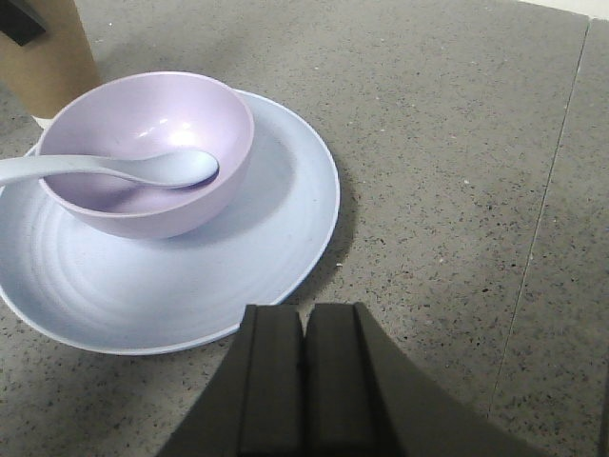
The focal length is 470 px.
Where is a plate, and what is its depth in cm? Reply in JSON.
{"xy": [100, 292], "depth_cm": 28.7}
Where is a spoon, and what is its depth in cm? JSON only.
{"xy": [186, 167], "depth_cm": 34.0}
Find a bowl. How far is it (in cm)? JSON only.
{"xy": [147, 114], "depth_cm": 34.6}
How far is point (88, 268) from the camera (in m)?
0.298
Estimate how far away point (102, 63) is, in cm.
45.2
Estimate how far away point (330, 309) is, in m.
0.109
